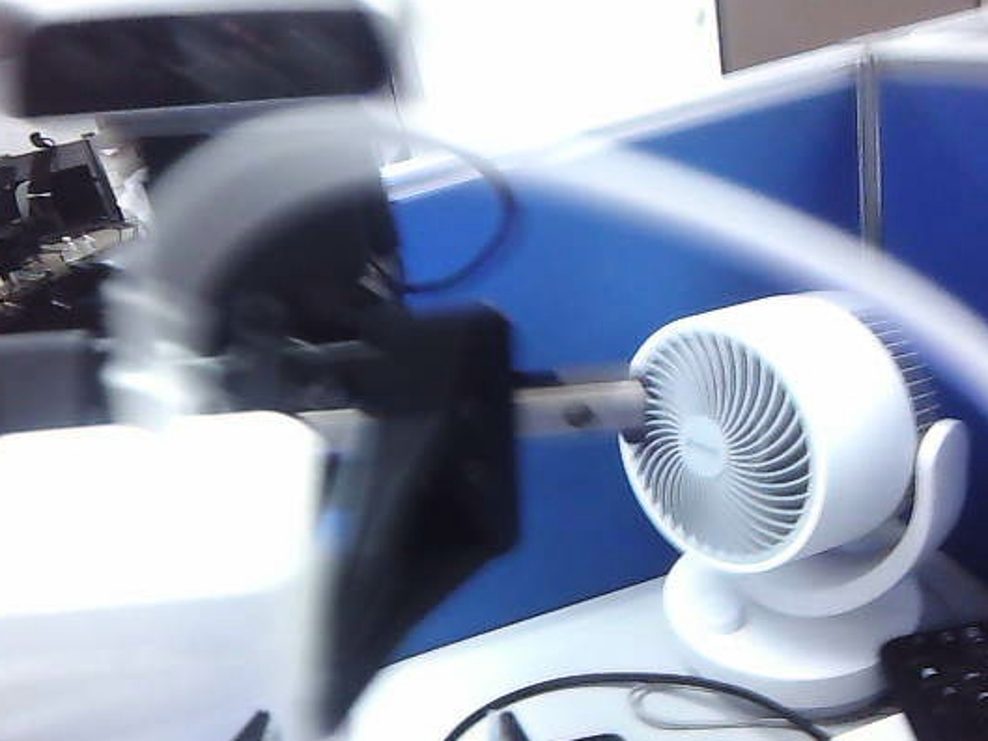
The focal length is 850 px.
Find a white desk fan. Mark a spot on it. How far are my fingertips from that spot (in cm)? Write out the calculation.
Where the fingertips would meet: at (385, 723), depth ≈ 9.6 cm
White desk fan: at (783, 452), depth ≈ 58.5 cm
Ahead = object depth - fingertip depth = 58.5 - 9.6 = 48.9 cm
Right of the fingertips ≈ 22.8 cm
Down from the fingertips ≈ 0.4 cm
Total distance = sqrt(ahead^2 + right^2 + down^2) = sqrt(48.9^2 + 22.8^2 + 0.4^2) = 54.0 cm
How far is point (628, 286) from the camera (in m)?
0.727
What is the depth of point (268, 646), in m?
0.102
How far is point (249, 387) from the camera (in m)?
0.187
